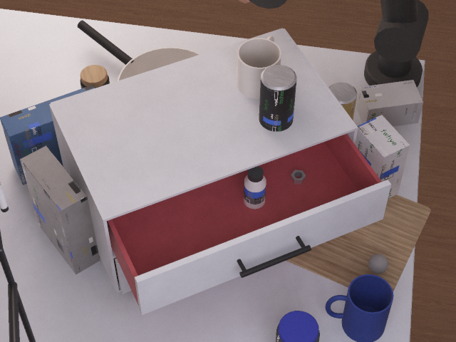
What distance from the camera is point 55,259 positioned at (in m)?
1.831

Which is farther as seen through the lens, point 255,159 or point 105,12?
point 105,12

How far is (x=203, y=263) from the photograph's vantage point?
1.565 meters

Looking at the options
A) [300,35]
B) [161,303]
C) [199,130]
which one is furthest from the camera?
[300,35]

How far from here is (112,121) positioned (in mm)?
1732

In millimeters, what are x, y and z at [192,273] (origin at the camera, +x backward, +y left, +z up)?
(-1574, 62, -181)

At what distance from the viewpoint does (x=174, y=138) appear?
5.592ft

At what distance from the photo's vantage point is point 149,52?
2146mm

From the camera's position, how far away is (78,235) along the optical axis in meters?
1.724

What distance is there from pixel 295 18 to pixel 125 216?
2.106 meters

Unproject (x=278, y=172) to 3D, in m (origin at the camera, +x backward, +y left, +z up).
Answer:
(-1.804, -0.103, -0.004)

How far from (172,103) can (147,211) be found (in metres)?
0.217

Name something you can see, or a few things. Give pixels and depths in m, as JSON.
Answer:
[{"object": "box", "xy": [383, 150], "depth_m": 1.798}, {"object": "mug", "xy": [367, 299], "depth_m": 1.742}]

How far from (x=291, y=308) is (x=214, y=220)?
0.765ft

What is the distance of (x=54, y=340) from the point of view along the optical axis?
1.716m

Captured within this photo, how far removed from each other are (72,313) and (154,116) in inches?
16.48

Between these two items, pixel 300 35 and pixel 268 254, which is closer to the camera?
pixel 268 254

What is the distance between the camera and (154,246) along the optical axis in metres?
1.693
